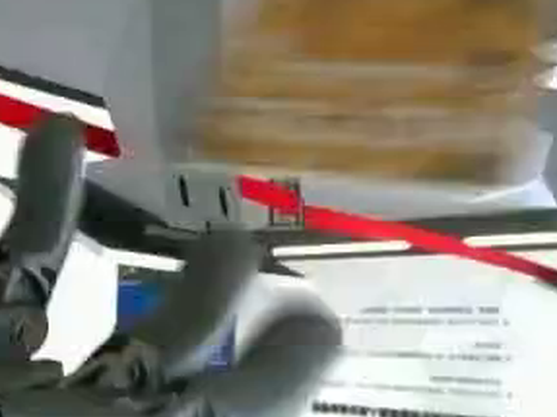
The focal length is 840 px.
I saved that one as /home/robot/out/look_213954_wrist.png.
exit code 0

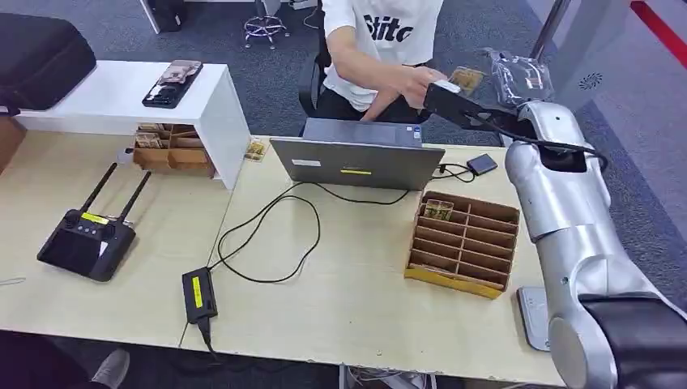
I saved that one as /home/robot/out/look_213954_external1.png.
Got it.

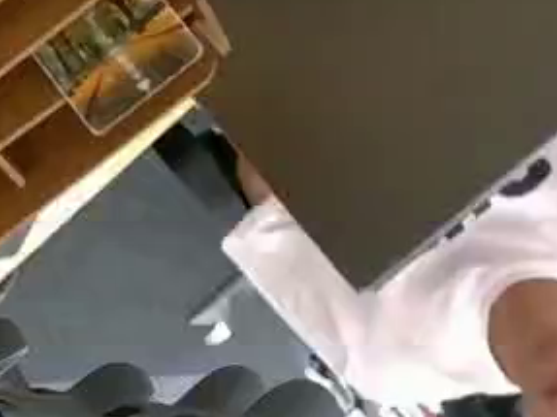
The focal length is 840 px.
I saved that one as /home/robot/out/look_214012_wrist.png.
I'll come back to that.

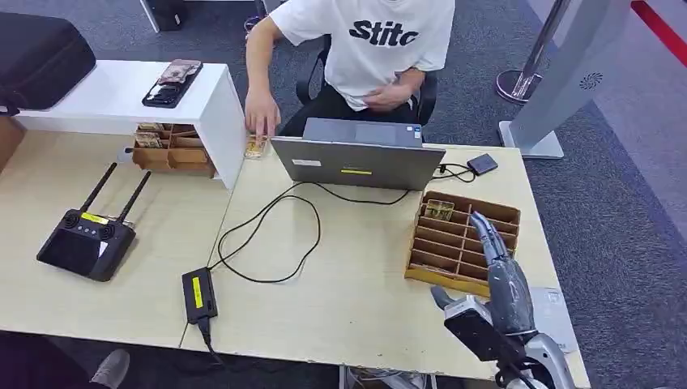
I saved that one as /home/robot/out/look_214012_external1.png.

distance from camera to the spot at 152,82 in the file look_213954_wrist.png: 4.2 ft.
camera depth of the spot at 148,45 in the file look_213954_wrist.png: 4.3 ft.
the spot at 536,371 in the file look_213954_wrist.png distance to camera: 24.6 ft.
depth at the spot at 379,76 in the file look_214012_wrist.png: 1.2 ft.
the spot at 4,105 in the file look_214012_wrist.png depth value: 1.0 ft.
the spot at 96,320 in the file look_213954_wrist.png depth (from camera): 12.7 ft.
